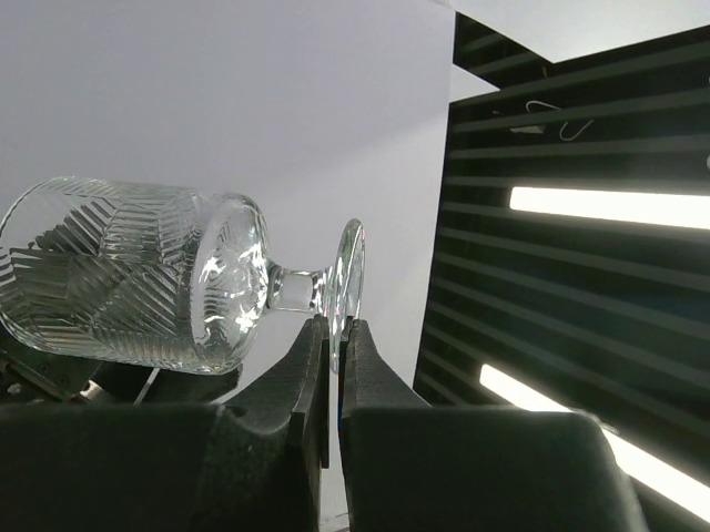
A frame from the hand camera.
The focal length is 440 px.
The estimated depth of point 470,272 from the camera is 2.5 metres.
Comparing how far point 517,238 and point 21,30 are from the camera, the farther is point 517,238.
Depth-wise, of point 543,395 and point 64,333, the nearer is point 64,333.
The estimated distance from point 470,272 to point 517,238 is 0.4 metres.
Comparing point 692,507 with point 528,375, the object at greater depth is point 528,375.
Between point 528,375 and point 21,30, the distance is 2.2 metres.
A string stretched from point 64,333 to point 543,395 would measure 2.2 metres.
